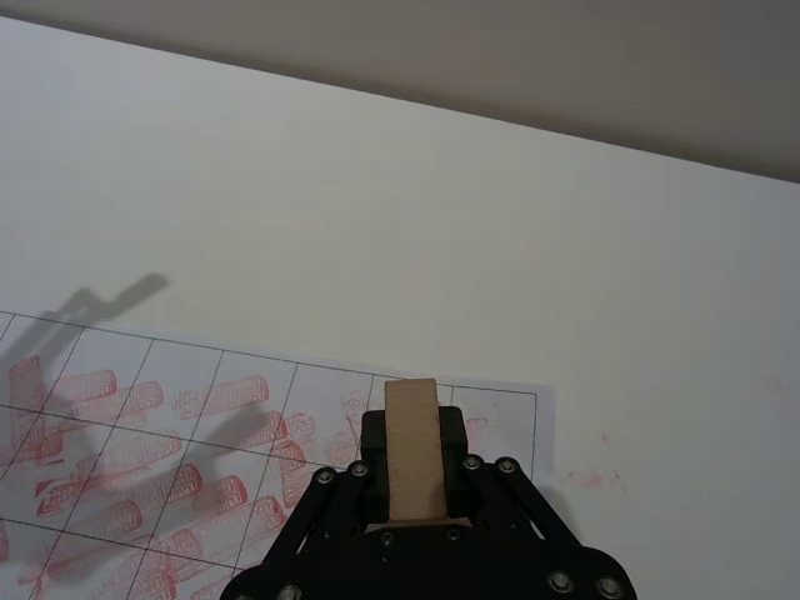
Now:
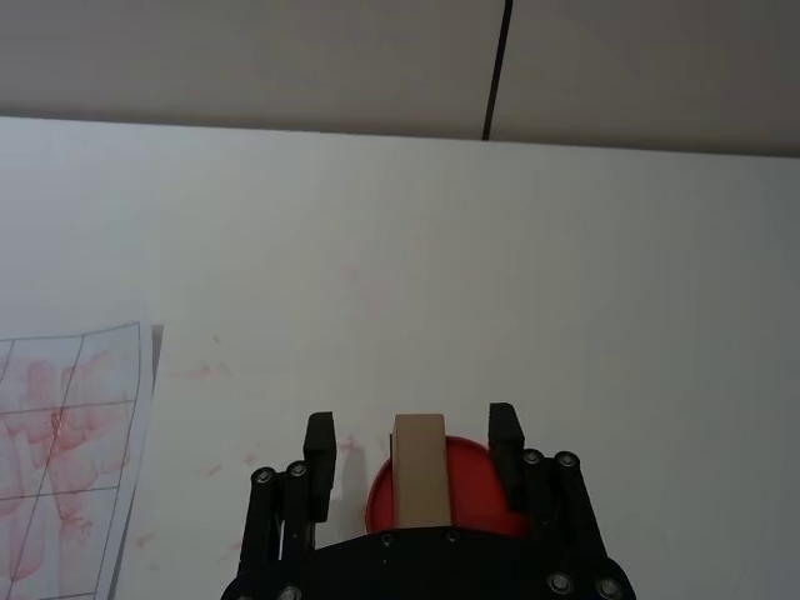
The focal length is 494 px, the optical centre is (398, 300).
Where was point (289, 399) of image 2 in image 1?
[741, 539]
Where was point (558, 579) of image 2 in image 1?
on the gripper
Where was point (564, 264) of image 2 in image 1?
out of view
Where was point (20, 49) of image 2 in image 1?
out of view
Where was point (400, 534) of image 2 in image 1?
on the gripper
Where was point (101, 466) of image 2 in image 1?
hidden
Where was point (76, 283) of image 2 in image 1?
[431, 285]
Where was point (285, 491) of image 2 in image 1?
on the gripper
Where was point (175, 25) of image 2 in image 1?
out of view
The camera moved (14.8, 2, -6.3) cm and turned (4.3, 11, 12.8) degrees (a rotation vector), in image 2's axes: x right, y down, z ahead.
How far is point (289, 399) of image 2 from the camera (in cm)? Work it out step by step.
Same point in image 1: (741, 539)
Lens distortion: small
With the camera's turn undone = (741, 539) rotated by (-4.3, -11, -12.8) degrees = (667, 489)
Shift in x = 667 - 289 = 378 px
Pixels from centre = 667 - 398 = 269 px
Depth = (focal length * move right - pixels from centre * move ahead) / shift = (494 * 14.8 - 269 * (-6.3)) / 378 = (7311.2 - (-1694.7)) / 378 = 9005.9 / 378 = 23.8 cm
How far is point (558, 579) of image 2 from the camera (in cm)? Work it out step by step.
Same point in image 1: it moves with the camera, so can't triangulate
Depth ≈ 9.9 cm
